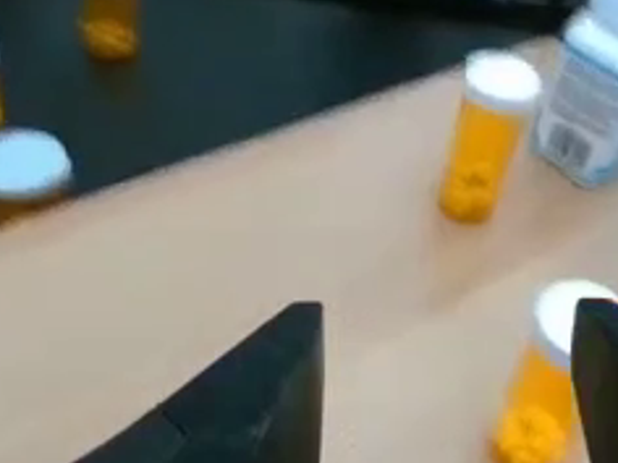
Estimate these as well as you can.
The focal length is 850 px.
What's the range from the camera to the spot at column 378, row 435 in cm?
25.3

Say which is nearer to the lens: the spot at column 323, row 205 or the spot at column 239, row 357.
spot at column 239, row 357

Of the spot at column 202, row 364 and the spot at column 530, row 377, which lies nearer to the camera?
spot at column 530, row 377

is the camera less than 40 cm away from the spot at column 289, row 32
Yes or no?
no

How far off is the spot at column 535, row 87 from whoever took this picture in cm?
28.3

